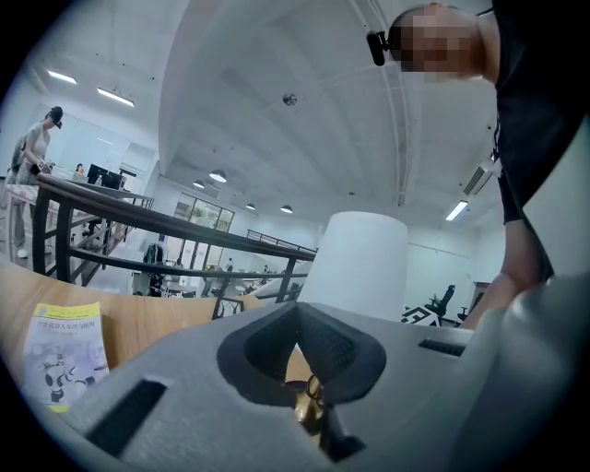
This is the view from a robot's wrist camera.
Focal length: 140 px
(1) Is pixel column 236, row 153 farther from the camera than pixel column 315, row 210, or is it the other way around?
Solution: pixel column 315, row 210
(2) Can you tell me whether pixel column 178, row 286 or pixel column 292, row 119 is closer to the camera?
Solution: pixel column 292, row 119
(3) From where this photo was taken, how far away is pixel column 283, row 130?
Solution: approx. 3.09 m
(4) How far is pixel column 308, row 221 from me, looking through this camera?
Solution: approx. 6.54 m
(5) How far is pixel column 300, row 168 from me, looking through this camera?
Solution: approx. 4.67 m
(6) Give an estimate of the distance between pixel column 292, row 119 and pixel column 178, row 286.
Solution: approx. 6.59 m
